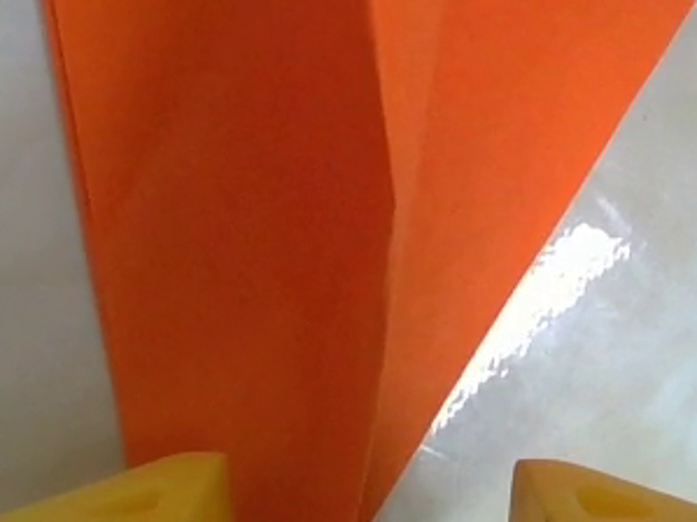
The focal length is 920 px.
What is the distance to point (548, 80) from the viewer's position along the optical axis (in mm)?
113

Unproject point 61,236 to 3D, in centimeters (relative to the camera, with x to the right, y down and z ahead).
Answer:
(-3.0, -0.3, 9.6)

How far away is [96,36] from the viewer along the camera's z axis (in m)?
0.092

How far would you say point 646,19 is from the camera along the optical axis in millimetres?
117

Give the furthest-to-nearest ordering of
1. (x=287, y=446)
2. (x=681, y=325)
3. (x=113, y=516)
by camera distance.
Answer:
(x=681, y=325) > (x=287, y=446) > (x=113, y=516)

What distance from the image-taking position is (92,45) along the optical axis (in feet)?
0.304

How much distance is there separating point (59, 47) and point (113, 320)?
2.9 centimetres

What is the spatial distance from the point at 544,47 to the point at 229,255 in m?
0.047

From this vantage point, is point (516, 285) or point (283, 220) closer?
point (283, 220)

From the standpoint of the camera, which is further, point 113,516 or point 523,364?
point 523,364

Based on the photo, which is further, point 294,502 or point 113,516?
point 294,502

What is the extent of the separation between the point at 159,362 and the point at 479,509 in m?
0.046

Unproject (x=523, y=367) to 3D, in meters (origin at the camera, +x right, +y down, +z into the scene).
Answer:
(0.022, 0.013, 0.118)

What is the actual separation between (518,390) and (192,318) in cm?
4.4

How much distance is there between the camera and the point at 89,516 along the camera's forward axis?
8.0cm

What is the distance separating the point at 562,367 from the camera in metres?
0.120

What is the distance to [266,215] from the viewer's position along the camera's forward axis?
95 millimetres

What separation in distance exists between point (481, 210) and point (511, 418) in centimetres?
2.7

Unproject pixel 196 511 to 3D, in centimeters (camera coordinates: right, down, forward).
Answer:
(-1.3, 2.1, 8.1)

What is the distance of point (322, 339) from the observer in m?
0.098

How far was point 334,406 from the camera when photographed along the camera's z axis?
10.0 centimetres

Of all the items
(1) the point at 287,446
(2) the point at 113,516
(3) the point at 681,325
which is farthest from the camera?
(3) the point at 681,325
